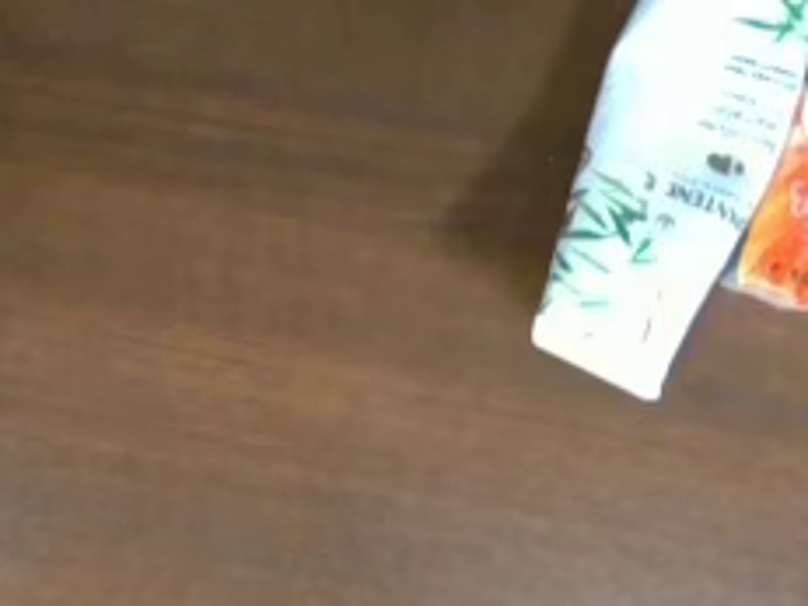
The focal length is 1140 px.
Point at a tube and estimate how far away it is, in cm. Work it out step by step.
Location: (718, 36)
Edges: (620, 41), (795, 104)
Size in pixels = sqrt((795 - 620)^2 + (104 - 41)^2) = 186 px
Real size: about 6.3 cm
Depth = focal length * real size / size in pixels = 1140 * 6.3 / 186 = 38.6 cm
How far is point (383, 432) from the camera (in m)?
0.422
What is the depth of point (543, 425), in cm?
42.5
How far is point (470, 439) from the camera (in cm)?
42.4
